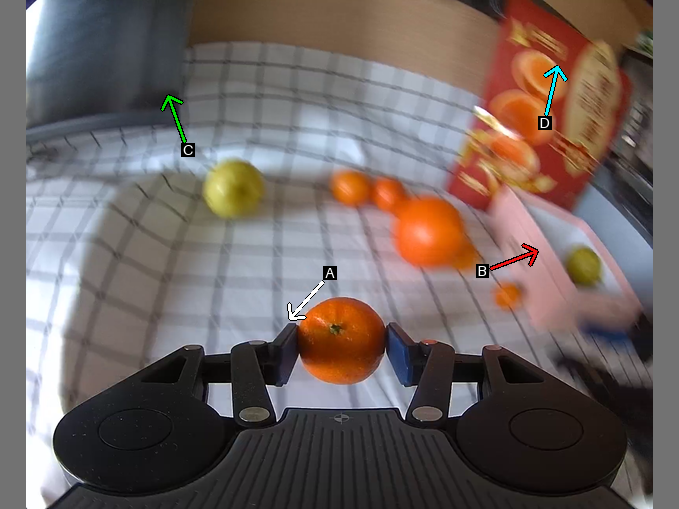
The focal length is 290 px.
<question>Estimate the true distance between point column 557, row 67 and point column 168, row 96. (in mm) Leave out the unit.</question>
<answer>471</answer>
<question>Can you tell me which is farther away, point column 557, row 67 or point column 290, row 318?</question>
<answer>point column 557, row 67</answer>
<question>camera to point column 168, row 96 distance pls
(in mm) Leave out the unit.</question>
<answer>205</answer>
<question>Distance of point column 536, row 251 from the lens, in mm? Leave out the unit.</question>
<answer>274</answer>
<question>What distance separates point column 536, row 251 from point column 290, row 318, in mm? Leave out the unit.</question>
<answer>267</answer>
